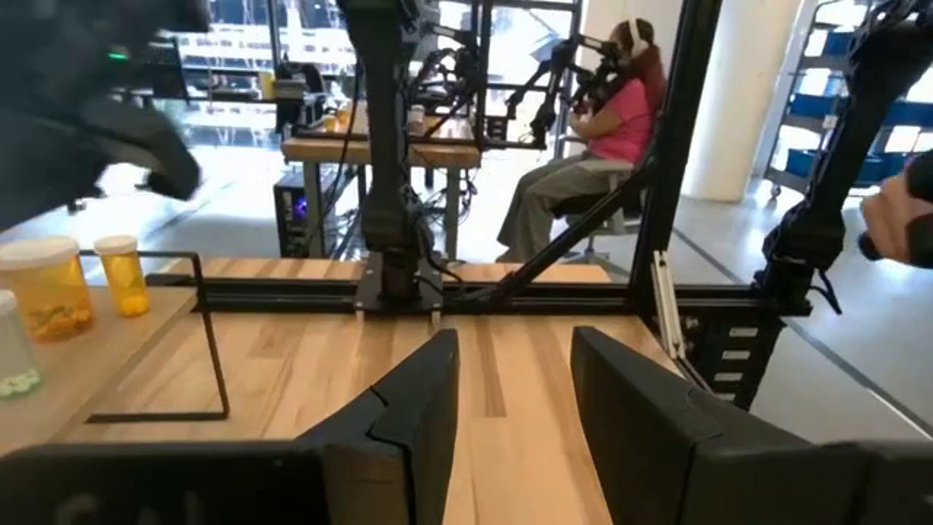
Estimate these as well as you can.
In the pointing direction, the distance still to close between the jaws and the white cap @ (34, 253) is 206 millimetres.
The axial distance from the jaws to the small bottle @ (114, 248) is 236 millimetres.
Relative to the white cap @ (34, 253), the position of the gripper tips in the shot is lower.
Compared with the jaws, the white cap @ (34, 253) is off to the left.
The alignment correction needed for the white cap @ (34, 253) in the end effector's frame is 310 millimetres left and 45 millimetres down.
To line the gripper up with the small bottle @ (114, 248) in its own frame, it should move 278 millimetres left and 51 millimetres down.
